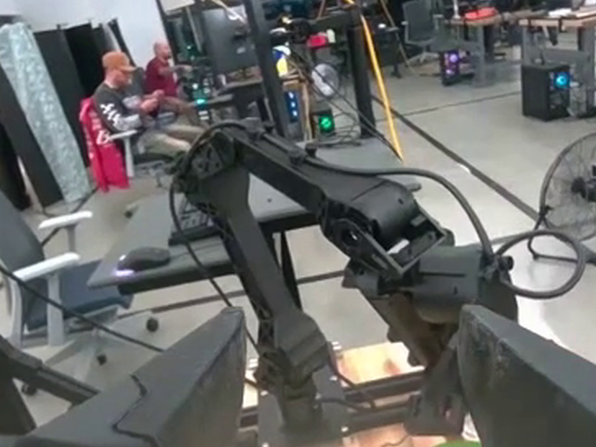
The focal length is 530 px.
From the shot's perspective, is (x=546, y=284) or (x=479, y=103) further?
(x=479, y=103)

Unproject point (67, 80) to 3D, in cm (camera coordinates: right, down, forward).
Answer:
(-230.0, -142.7, 535.4)

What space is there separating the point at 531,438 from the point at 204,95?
13.919ft

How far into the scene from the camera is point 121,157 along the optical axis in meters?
4.18

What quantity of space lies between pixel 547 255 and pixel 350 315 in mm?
1109

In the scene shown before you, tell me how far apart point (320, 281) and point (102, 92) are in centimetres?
244.7

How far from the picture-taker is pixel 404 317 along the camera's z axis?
482 millimetres

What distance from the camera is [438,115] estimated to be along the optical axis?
5781mm

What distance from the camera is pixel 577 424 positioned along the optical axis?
2.61 inches

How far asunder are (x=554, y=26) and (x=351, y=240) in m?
5.33

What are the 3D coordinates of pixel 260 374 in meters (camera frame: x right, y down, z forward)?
(-0.052, 0.209, 0.726)

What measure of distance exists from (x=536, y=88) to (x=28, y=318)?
469.5 cm

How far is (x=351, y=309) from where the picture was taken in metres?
2.61

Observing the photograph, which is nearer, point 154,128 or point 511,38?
point 154,128

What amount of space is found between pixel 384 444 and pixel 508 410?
654mm

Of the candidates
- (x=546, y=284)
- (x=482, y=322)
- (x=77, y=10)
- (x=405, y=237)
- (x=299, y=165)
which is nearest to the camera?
(x=482, y=322)

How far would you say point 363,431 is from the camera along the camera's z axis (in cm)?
70.8

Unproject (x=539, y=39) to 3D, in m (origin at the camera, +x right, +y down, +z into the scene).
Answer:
(2.544, -1.930, 5.550)

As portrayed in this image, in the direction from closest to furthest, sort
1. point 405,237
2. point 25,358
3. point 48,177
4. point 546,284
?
point 405,237, point 25,358, point 546,284, point 48,177

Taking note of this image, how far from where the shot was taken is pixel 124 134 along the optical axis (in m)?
4.09

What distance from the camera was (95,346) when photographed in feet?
8.38

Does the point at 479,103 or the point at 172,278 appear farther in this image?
the point at 479,103

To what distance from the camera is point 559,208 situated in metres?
2.66
